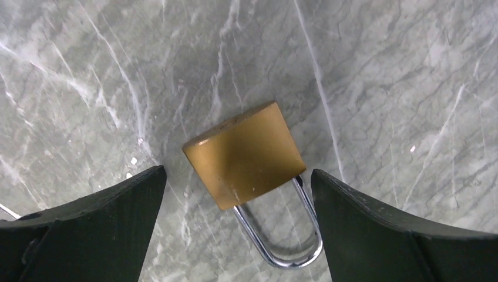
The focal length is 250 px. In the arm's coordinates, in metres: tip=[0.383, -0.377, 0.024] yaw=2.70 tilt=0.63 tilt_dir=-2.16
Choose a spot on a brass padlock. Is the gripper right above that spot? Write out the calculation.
Brass padlock: pixel (242, 155)
Where the gripper would land: (238, 172)
Offset right in the image ≈ 0.002 m
Offset up in the image ≈ 0.013 m
Image right, in the arm's axes = (cos(yaw), sin(yaw)) = (cos(2.70), sin(2.70)) = (-0.904, 0.427)
Image up, in the arm's axes = (-sin(yaw), cos(yaw)) = (-0.427, -0.904)
Move = offset right · image right + offset up · image up = 0.002 · (-0.904, 0.427) + 0.013 · (-0.427, -0.904) = (-0.007, -0.011) m
Target = tip + move = (0.383, -0.377) + (-0.007, -0.011) = (0.376, -0.388) m
Distance to move = √((-0.007)² + (-0.011)²) = 0.013 m
Lined up (within 0.02 m)? 0.013 < 0.02, so yes
